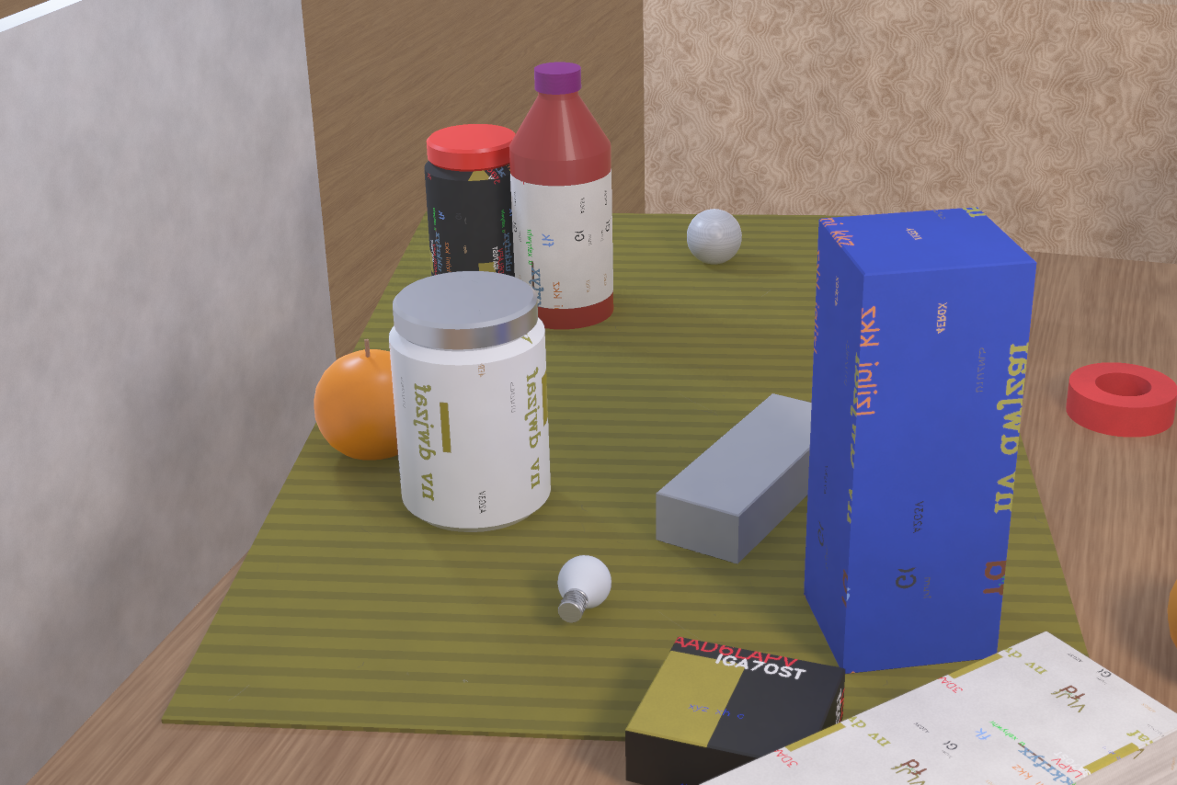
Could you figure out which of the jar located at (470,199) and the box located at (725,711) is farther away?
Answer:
That would be the jar.
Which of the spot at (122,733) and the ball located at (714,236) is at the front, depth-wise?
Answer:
The spot at (122,733) is the nearer one.
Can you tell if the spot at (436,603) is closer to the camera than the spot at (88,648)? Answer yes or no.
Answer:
Yes.
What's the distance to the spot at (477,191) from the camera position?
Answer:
I'd say 1107 mm.
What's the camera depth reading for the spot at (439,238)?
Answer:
It's roughly 1131 mm from the lens.
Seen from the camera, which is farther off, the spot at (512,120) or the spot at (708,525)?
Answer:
Looks like the spot at (512,120).
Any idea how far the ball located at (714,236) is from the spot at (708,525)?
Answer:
About 387 mm.
